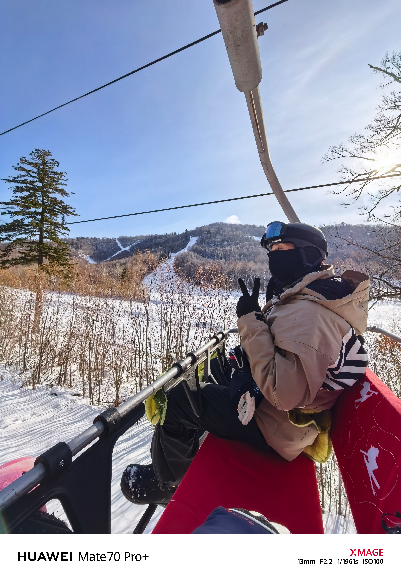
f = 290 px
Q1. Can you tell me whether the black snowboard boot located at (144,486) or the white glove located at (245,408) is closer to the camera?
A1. the white glove

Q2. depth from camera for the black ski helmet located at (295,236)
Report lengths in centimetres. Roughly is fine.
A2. 125 cm

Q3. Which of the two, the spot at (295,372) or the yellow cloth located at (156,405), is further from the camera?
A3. the yellow cloth located at (156,405)

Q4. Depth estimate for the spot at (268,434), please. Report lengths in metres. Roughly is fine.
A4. 1.08 m

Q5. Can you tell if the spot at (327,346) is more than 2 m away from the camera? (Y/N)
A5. N

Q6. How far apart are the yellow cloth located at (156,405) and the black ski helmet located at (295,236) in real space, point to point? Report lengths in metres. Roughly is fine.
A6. 0.89 m

